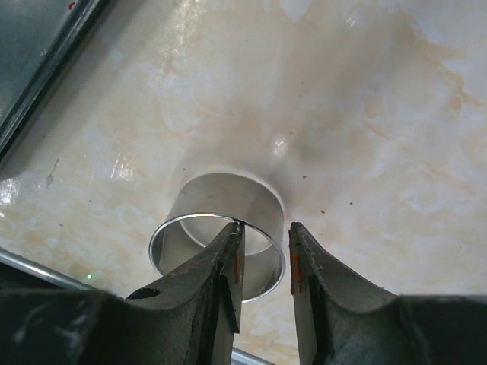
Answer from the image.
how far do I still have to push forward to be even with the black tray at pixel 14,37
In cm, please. 7.2 centimeters.
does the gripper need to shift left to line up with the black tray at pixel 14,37 Yes.
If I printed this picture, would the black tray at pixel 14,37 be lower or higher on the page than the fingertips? Higher.
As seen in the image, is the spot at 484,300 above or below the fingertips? Below.
